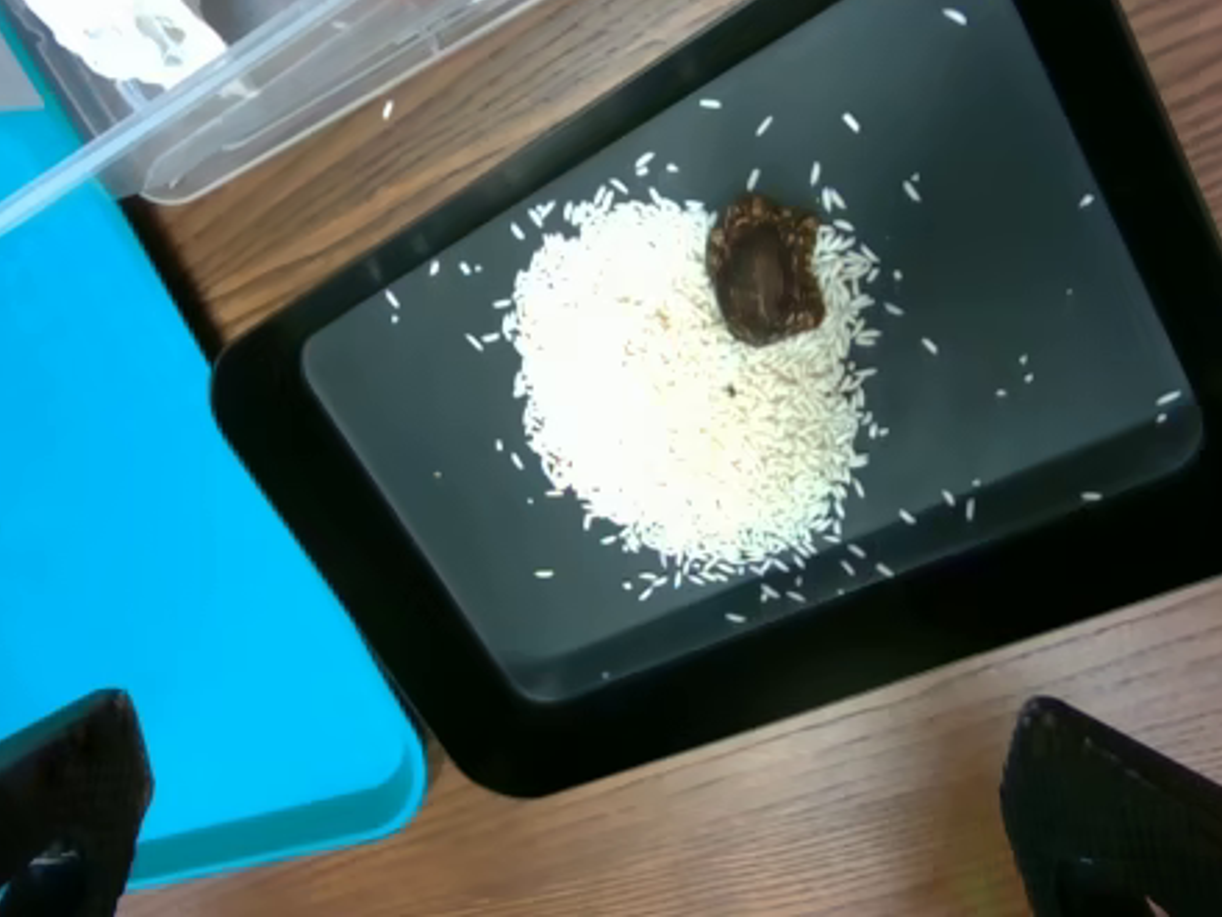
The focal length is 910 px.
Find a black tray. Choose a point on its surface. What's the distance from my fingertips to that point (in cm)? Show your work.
Where the fingertips would meet: at (567, 744), depth ≈ 9.5 cm
Black tray: at (567, 679), depth ≈ 34.2 cm
Forward = object depth − fingertip depth = 34.2 − 9.5 = 24.7 cm
Right of the fingertips ≈ 0.0 cm
Down from the fingertips ≈ 6.6 cm
Distance = √(forward² + right² + down²) = √(24.7² + 0.0² + 6.6²) = 25.6 cm
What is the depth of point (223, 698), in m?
0.39
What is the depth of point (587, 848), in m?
0.37
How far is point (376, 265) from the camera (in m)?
0.30
